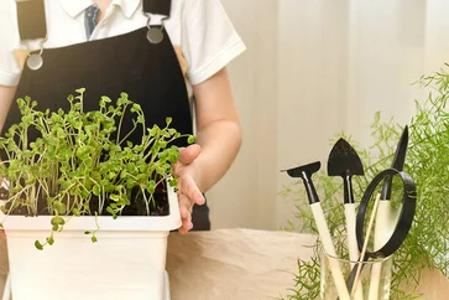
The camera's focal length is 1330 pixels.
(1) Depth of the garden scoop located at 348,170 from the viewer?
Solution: 1.4 m
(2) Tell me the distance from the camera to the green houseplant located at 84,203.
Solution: 1.4 m
